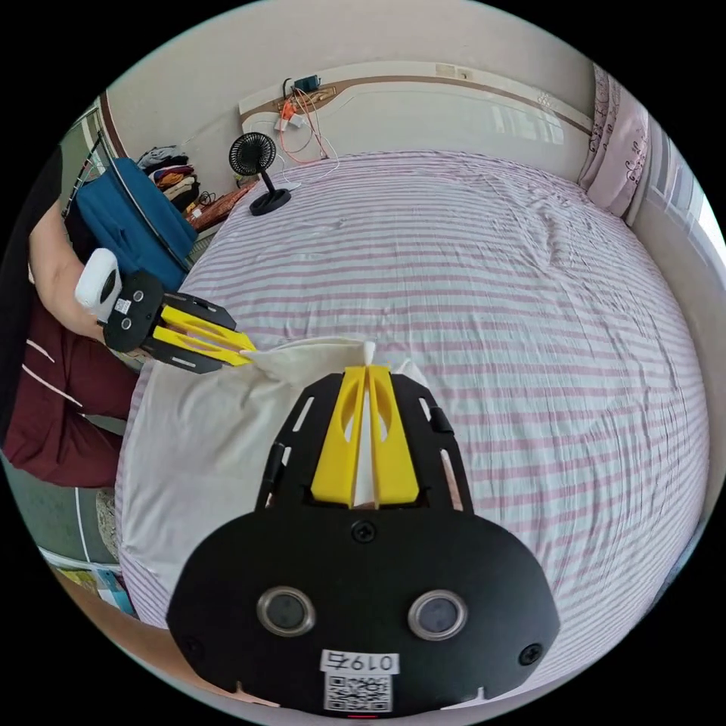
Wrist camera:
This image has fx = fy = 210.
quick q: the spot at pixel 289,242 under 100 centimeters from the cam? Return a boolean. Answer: true
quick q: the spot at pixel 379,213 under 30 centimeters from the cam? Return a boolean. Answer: false
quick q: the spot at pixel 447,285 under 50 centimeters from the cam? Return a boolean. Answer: true
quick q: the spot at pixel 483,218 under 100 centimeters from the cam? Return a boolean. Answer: true
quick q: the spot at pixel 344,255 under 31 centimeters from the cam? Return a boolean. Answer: false
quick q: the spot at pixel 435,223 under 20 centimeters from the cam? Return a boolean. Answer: false
